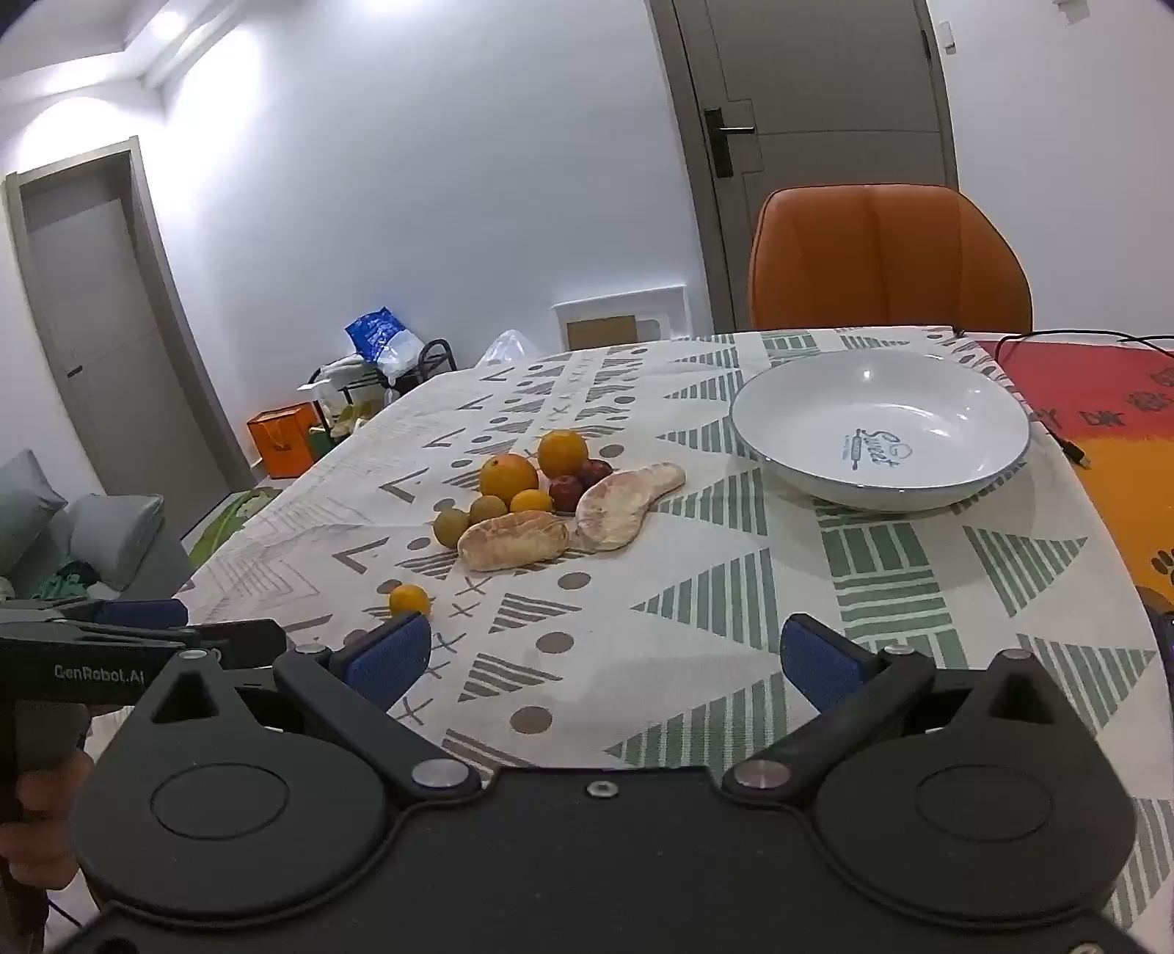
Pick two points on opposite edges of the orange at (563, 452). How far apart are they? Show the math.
True size ≈ 3.6 cm
Edges: (537, 459), (587, 447)
Size in pixels = √((587 - 537)² + (459 - 447)²) = 51 px
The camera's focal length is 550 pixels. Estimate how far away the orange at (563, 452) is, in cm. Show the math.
Depth = focal length × true size / size in pixels = 550 × 3.6 / 51 = 38.8 cm
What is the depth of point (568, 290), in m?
1.82
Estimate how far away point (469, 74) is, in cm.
144.9
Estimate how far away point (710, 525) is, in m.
0.32
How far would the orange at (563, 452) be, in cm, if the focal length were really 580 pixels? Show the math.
Depth = focal length × true size / size in pixels = 580 × 3.6 / 51 = 40.9 cm
